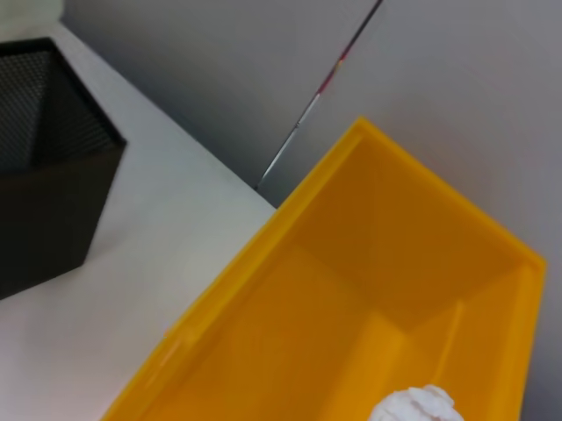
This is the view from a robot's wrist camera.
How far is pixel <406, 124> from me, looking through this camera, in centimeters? 38.2
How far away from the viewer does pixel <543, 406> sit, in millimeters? 472
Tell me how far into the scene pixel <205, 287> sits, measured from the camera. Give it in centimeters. 34.5
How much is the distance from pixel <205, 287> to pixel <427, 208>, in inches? 5.9
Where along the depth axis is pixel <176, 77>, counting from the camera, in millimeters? 429
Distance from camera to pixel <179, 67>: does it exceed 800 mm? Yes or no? no
